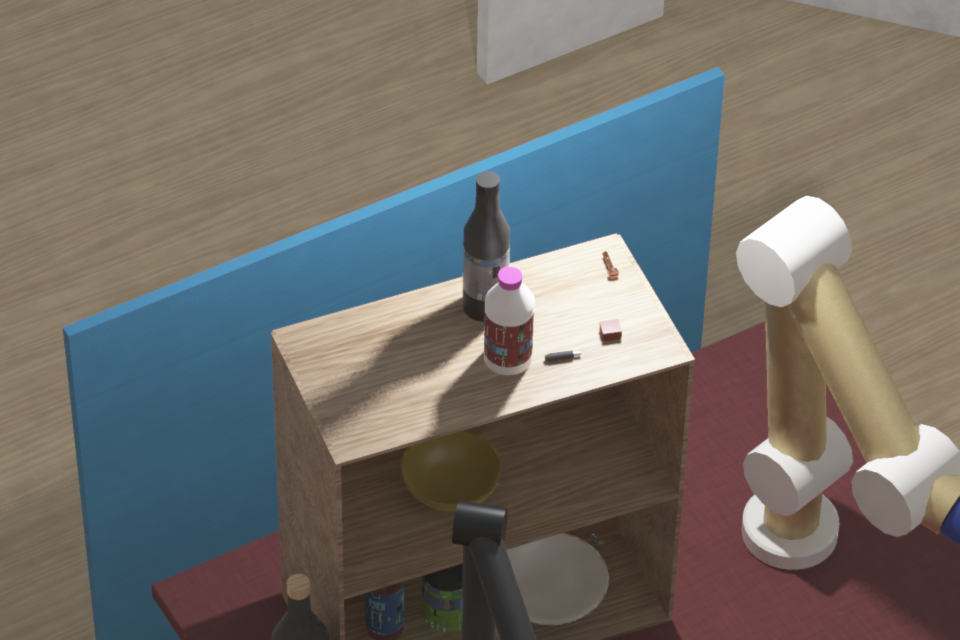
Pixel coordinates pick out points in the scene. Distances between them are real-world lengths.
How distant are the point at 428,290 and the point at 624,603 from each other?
609 millimetres

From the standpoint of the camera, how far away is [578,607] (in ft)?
16.269

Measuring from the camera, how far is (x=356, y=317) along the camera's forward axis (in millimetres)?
4613

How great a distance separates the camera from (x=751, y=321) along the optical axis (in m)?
6.358

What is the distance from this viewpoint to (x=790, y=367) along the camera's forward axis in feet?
15.706

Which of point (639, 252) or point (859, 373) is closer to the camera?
point (859, 373)

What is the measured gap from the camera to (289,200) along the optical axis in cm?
655.3

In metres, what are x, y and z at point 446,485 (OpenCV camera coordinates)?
(-0.045, 0.223, 4.763)

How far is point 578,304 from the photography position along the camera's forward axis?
4.635 meters

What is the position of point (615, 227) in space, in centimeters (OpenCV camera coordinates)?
(20.4, -14.0, 533.9)

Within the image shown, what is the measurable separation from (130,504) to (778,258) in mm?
1105

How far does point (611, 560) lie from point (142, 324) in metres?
0.745

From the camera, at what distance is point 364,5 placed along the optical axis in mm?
6926

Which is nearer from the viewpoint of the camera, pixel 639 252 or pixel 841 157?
pixel 639 252

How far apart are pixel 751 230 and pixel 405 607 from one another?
1760mm

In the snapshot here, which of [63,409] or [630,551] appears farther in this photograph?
[63,409]

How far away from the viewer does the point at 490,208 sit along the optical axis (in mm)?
4480
